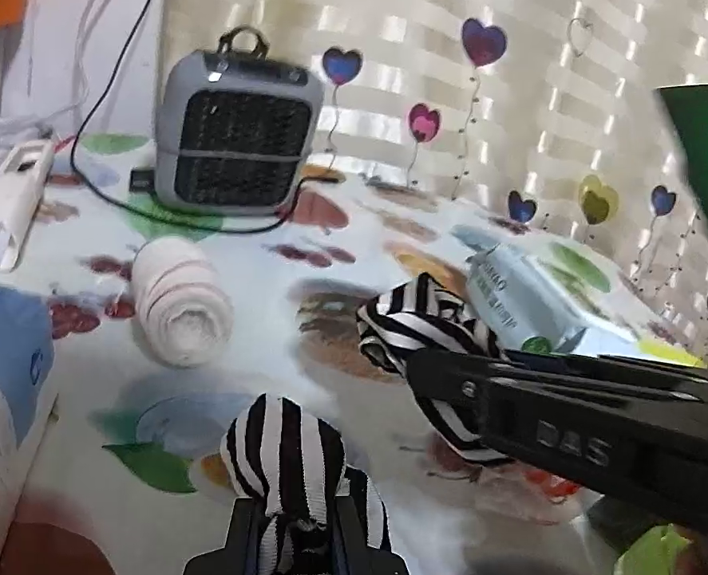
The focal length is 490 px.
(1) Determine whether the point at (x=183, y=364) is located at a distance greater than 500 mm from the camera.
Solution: No
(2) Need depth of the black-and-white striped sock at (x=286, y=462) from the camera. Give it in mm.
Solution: 117
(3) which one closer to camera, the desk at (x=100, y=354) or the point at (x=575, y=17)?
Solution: desk at (x=100, y=354)
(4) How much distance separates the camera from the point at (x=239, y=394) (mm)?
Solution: 237
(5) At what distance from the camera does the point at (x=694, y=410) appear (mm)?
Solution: 98
